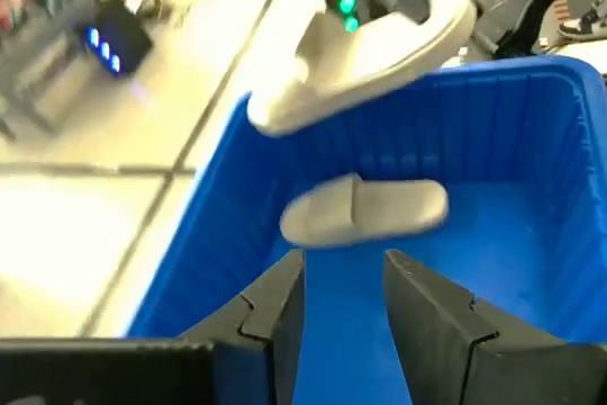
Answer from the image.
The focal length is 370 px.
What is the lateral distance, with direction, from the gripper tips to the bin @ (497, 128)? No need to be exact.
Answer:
right: 22 centimetres
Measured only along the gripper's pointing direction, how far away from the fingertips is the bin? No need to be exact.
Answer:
37 centimetres
